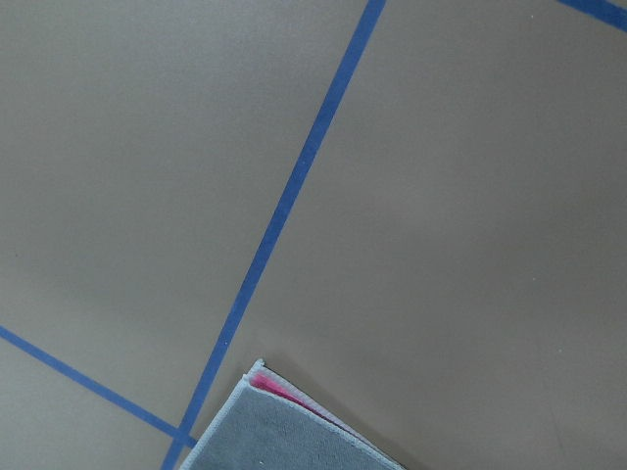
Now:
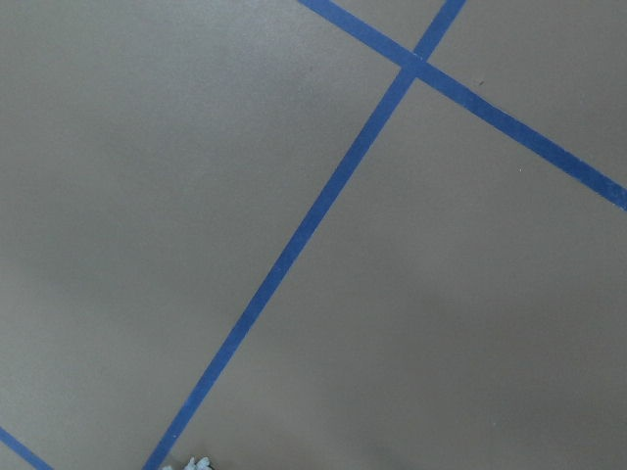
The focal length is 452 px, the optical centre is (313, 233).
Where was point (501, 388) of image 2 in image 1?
[536, 243]
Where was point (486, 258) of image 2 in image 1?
[507, 114]
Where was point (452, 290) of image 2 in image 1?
[476, 153]
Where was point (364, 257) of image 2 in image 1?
[386, 135]
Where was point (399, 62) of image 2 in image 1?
out of view
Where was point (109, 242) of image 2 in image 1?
[136, 165]
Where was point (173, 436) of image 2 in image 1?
[225, 343]
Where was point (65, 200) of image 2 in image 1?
[88, 131]
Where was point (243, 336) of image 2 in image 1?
[278, 235]
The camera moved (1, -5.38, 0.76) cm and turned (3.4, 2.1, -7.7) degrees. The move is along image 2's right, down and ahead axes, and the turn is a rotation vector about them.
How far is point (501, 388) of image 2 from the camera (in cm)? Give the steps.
In image 1: (536, 243)
Lens distortion: small
Without the rotation = (536, 243) rotated by (-3.4, -2.1, 7.7) degrees = (512, 298)
Shift in y = 298 - 388 = -90 px
Pixels from centre = 298 - 233 = 65 px
Depth = (focal length × move down - pixels from centre × move ahead) / shift = (452 × (-5.38) - 65 × 0.76) / (-90) = (-2431.76 - 49.4) / (-90) = -2481.16 / (-90) = 27.6 cm
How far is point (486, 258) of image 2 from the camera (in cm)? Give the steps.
In image 1: (507, 114)
Lens distortion: small
Without the rotation = (507, 114) rotated by (-3.4, -2.1, 7.7) degrees = (498, 169)
Shift in y = 169 - 258 = -89 px
Pixels from centre = 169 - 233 = -64 px
Depth = (focal length × move down - pixels from centre × move ahead) / shift = (452 × (-5.38) - (-64) × 0.76) / (-89) = (-2431.76 - (-48.64)) / (-89) = -2383.12 / (-89) = 26.8 cm
